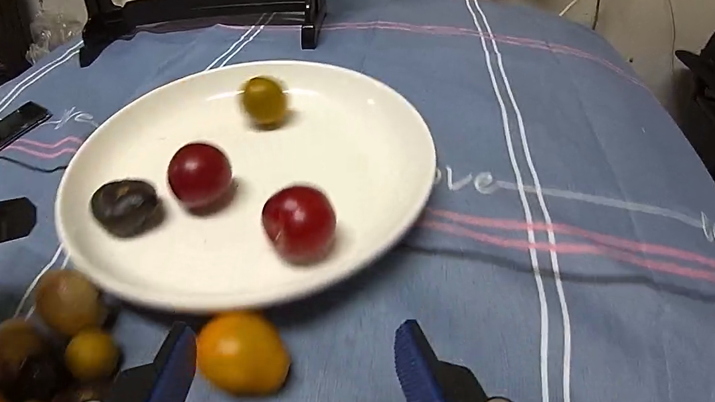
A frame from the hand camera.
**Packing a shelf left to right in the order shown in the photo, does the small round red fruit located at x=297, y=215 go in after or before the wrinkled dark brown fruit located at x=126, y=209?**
after

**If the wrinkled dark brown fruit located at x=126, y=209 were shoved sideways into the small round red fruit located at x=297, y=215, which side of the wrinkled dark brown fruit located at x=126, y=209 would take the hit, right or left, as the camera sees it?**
right

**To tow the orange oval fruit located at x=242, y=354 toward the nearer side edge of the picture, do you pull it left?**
yes

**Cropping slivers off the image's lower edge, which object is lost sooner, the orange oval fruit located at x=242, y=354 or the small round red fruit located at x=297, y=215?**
the orange oval fruit

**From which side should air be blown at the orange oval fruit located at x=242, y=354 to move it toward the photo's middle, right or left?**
left

